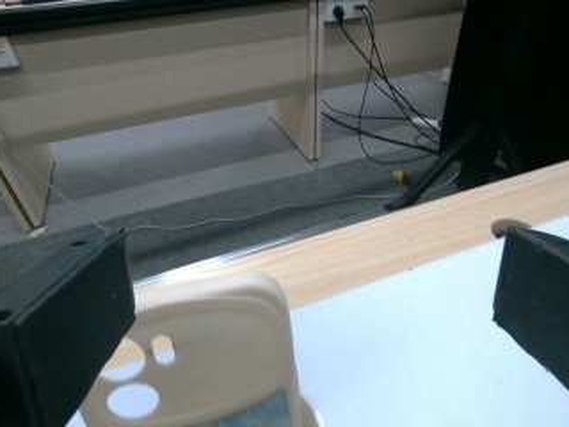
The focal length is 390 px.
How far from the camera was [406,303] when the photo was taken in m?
0.333

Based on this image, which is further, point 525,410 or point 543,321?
point 525,410

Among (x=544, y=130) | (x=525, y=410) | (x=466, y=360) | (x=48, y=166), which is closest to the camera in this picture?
(x=525, y=410)

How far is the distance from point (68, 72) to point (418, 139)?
151.0 centimetres

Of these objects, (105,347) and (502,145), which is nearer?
(105,347)

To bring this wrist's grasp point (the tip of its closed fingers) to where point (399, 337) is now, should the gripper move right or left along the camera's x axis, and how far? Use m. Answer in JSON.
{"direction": "right", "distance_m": 0.083}

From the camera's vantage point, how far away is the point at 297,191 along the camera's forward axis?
1626 millimetres

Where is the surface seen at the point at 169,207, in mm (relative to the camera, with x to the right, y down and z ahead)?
(-473, -26, 1588)

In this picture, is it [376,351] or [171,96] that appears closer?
[376,351]

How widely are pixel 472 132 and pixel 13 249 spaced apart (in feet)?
5.634

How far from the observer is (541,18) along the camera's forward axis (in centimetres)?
108.7

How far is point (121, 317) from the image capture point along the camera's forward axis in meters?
0.085

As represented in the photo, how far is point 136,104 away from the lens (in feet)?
4.641

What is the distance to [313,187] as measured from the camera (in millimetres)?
1642

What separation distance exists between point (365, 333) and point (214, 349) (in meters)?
0.200

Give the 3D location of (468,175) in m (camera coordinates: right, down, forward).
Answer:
(0.699, -0.145, 1.464)

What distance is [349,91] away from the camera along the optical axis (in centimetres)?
228.0

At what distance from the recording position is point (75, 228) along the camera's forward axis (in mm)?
1505

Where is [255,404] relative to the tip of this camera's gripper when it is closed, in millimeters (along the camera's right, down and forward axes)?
(-21, 70, 43)

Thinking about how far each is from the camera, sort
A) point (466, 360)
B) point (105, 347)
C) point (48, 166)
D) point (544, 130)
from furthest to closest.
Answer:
point (48, 166) > point (544, 130) > point (466, 360) > point (105, 347)

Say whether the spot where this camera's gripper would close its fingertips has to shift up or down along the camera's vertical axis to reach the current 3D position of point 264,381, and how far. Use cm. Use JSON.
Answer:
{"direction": "down", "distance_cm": 5.9}

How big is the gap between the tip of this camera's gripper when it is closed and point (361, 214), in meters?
1.416

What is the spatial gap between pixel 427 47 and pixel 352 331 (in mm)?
1641

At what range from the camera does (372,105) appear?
7.092 ft

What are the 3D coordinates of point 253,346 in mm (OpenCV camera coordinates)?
(-12, 49, 143)

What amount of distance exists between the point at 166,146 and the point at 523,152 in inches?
62.77

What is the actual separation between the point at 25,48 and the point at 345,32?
1087 millimetres
